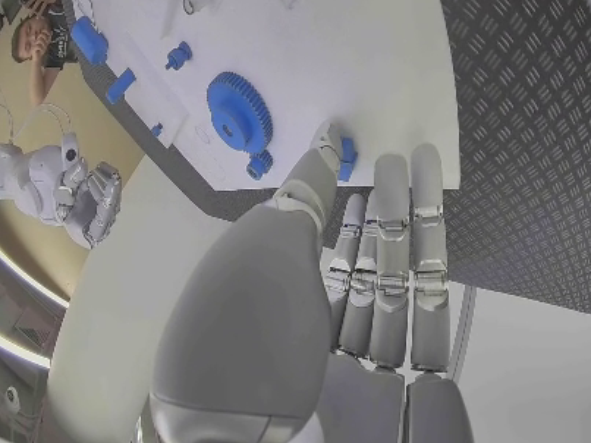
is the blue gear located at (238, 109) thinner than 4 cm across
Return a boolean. false
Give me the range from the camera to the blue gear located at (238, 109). about 0.126 m
